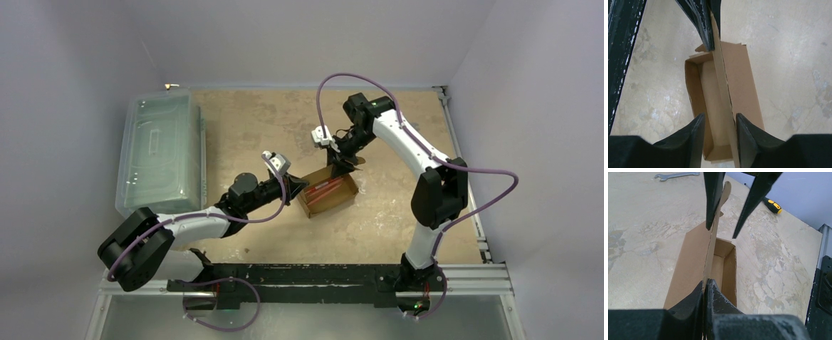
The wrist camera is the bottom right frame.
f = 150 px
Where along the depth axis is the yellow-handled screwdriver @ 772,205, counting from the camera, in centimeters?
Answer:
Close to 54.4 cm.
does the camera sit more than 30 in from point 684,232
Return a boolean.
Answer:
False
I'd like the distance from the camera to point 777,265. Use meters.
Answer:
Approximately 0.403 m.
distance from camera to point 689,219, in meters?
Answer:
0.408 m from the camera.
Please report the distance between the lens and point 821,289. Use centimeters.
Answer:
That's 38.1 cm.
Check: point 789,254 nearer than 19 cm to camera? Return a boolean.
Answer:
False
